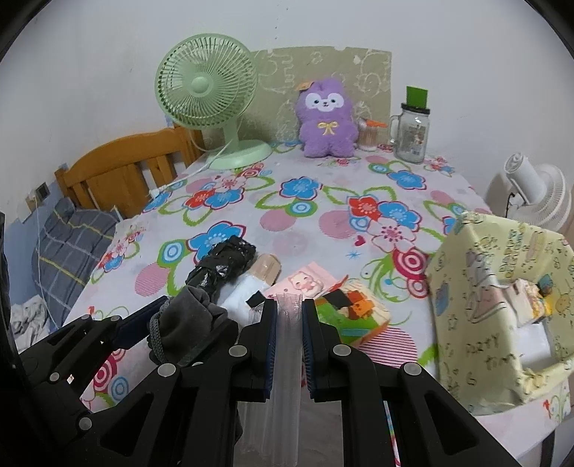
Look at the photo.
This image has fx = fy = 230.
Range to the point at [399, 91]?
The point at [399, 91] lies at roughly 49.0 cm from the camera.

How far is the point at [157, 142] from where the picture was taken?
The depth at the point at [157, 142] is 63.0 cm.

Give me the range from the camera to the point at [154, 225].
The z-distance from the camera to the point at [154, 225] is 36.4 cm.

What distance separates the point at [452, 92] from the camera?
The distance between the lens and the point at [452, 92] is 43.9 cm.

